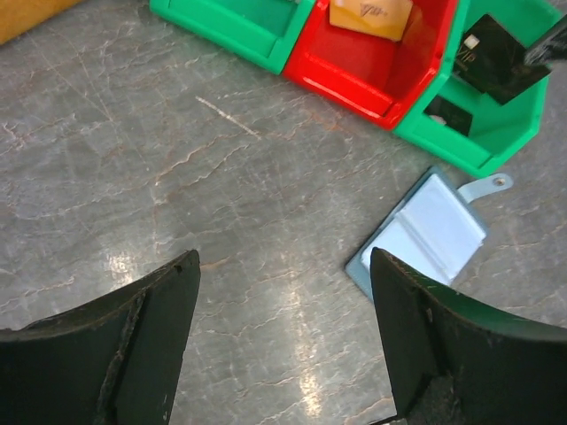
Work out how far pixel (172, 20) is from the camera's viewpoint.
29.4 cm
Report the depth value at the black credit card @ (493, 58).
33.7 cm
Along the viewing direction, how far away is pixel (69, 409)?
6.4 cm
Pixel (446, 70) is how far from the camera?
30.1 cm
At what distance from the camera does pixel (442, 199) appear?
37.3 cm
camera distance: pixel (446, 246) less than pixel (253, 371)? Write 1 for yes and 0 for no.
0
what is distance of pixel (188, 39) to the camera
31.8 cm
